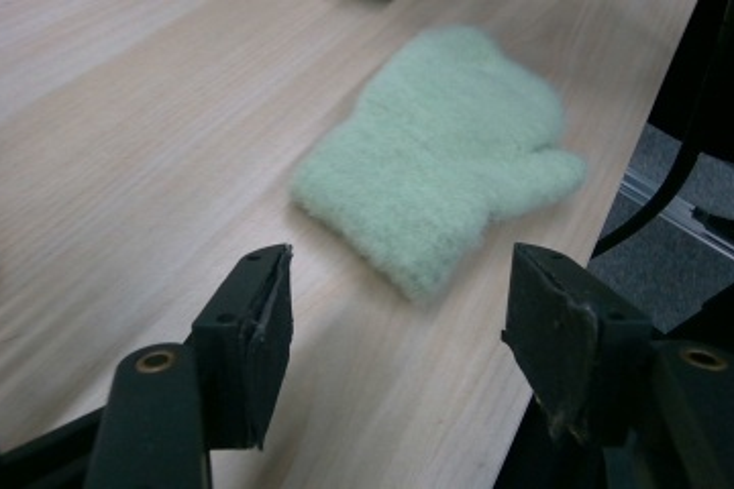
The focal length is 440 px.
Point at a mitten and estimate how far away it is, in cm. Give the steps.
Pixel: (439, 170)
Opposite edges: (361, 92), (508, 218)
Size in pixels = sqrt((508 - 361)**2 + (218 - 92)**2) = 194 px
True size ~ 6.5 cm
Distance = focal length * true size / size in pixels = 440 * 6.5 / 194 = 14.7 cm
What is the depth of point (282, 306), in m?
0.092
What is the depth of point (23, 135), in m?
0.143
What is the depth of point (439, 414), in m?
0.129
